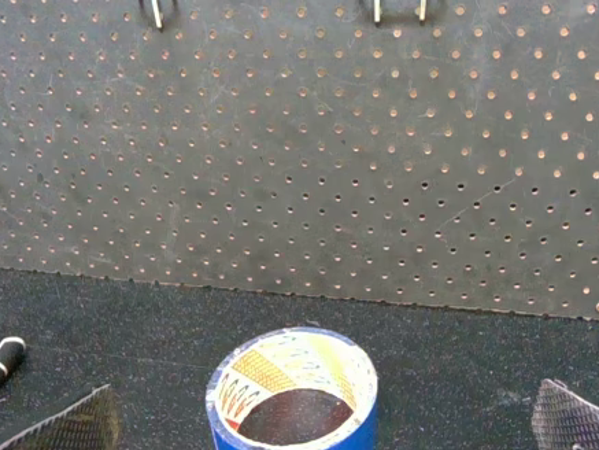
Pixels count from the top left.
### gripper pushed 7 inches where it points... still short of the blue tape roll near (292, 404)?
A) No B) Yes
A

### How much lateral travel brings the tool tip in line with the blue tape roll near (292, 404)?
A) 1.0 inches to the right B) 1.0 inches to the left
B

